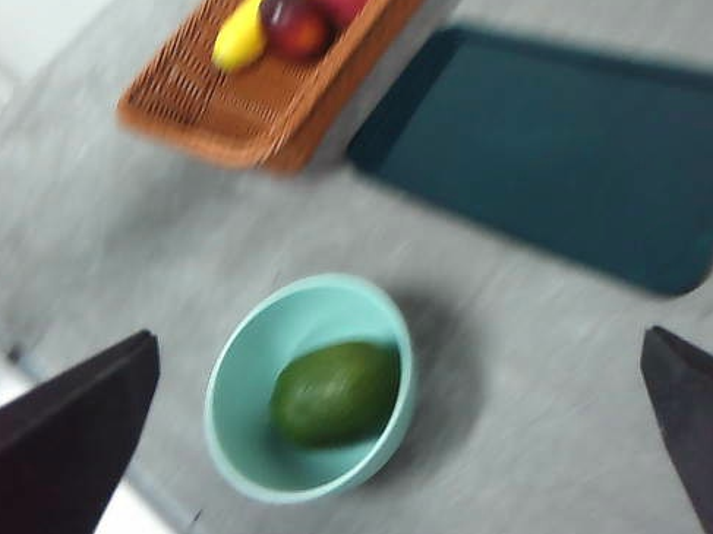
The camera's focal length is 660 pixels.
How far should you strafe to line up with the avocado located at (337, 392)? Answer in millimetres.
Left 33 millimetres.
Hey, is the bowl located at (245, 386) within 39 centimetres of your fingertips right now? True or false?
True.
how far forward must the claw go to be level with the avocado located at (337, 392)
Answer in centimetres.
18.2 centimetres.
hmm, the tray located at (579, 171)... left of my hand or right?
Right.
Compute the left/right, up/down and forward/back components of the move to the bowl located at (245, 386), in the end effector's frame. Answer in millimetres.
Left 89 millimetres; down 171 millimetres; forward 210 millimetres.
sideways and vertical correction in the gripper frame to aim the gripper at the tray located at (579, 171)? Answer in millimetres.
Right 114 millimetres; down 69 millimetres.
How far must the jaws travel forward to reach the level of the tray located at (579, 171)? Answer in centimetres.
29.3 centimetres.
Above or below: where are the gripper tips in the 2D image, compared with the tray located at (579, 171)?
Below.
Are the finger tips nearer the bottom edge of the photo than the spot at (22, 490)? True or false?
False.
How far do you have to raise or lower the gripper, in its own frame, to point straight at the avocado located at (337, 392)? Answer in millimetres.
Down 153 millimetres.
